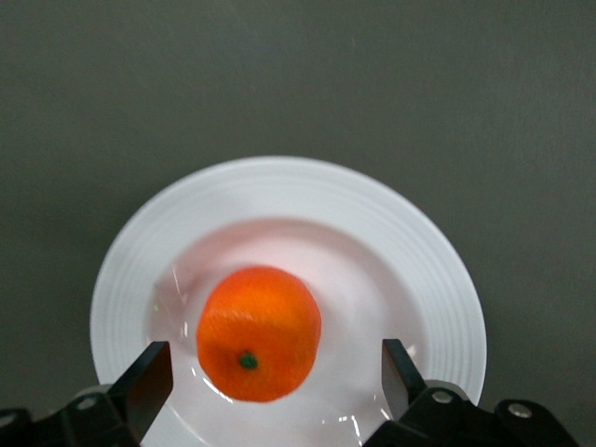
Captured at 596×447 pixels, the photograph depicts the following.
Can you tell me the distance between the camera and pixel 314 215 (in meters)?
0.189

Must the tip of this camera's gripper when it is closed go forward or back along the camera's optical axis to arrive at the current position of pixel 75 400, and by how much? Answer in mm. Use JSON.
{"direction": "back", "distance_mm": 60}

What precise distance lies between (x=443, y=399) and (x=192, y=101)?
0.635 ft

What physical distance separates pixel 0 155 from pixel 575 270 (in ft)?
1.172

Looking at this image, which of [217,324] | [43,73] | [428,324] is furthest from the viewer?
[43,73]

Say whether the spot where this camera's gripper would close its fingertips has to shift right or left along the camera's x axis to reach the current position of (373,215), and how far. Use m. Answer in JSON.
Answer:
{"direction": "right", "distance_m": 0.048}

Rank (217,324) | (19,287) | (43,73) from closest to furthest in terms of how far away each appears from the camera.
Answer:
(217,324) → (43,73) → (19,287)

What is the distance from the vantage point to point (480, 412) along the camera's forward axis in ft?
0.345

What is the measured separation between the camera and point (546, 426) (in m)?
0.091

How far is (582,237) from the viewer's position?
0.666ft

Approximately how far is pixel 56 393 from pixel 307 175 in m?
0.245

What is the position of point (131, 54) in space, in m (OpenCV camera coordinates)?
(-0.098, -0.100, 0.208)

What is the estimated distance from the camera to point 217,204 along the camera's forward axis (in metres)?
0.189

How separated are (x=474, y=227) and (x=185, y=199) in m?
0.162

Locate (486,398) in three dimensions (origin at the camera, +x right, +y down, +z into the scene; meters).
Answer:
(0.118, 0.108, 0.227)

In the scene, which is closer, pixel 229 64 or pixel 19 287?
pixel 229 64

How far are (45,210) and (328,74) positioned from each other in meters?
0.199

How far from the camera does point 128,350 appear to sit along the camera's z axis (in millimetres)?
210

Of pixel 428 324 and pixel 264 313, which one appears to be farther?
pixel 428 324

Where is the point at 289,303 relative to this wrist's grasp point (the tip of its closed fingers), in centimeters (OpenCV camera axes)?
(0.4, -2.4, 1.7)

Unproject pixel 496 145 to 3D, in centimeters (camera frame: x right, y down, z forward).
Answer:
(10.8, -4.5, 19.8)

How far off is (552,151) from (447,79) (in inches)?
2.76

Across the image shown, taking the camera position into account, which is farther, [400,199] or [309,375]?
[309,375]

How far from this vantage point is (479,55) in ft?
0.623

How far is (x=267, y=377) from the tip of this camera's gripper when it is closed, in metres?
0.014

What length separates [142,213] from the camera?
0.191m

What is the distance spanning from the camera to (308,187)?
7.24 inches
